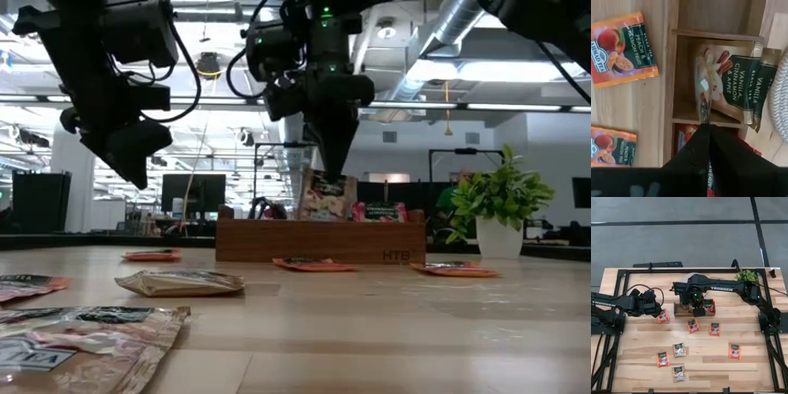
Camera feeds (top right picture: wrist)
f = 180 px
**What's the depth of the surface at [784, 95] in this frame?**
7.6 in

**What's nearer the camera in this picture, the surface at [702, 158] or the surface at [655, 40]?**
the surface at [702, 158]

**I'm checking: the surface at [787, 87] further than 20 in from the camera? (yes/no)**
no

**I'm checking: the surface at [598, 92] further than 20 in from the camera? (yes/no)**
no

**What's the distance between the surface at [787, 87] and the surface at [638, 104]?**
6.6 in

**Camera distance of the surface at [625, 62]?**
7.4 in

